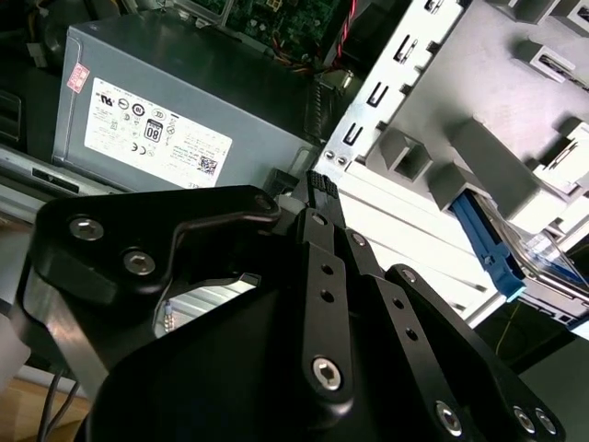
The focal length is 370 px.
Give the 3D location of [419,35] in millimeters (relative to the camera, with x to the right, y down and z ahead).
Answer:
(54, -79, 155)

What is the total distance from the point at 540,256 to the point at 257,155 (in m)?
0.242

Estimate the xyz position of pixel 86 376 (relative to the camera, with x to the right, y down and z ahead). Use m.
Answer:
(-0.038, 0.029, 0.066)

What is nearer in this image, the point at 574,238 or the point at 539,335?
the point at 574,238

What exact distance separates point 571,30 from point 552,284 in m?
0.206

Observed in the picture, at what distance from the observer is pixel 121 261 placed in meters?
0.071

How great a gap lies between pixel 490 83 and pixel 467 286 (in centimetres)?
25.6

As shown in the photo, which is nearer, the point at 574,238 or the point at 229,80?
the point at 229,80

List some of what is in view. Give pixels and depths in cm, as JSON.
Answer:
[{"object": "power supply", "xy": [175, 110], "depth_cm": 19.5}]

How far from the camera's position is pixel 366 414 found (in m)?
0.069

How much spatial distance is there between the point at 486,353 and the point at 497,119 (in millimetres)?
309

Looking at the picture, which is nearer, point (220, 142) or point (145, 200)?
point (145, 200)

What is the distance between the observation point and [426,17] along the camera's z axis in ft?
0.495

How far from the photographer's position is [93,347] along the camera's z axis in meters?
0.064

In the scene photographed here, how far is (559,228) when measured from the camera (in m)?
0.369

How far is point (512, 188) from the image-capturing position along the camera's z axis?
0.246m

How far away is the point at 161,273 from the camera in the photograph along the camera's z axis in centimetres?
7.3

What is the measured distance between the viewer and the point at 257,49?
307 millimetres
